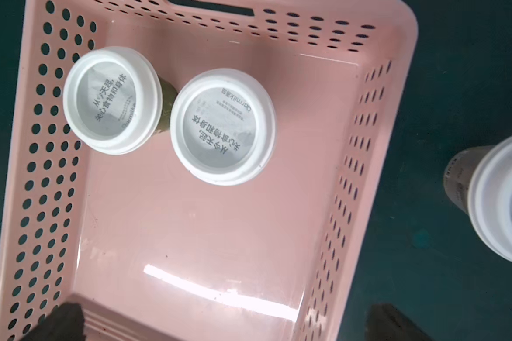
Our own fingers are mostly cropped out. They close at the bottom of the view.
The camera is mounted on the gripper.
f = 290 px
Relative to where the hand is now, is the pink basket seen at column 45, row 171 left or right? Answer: Left
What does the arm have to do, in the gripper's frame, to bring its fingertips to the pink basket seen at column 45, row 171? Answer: Left by 5.7 inches / down by 1.3 inches / forward by 5.9 inches
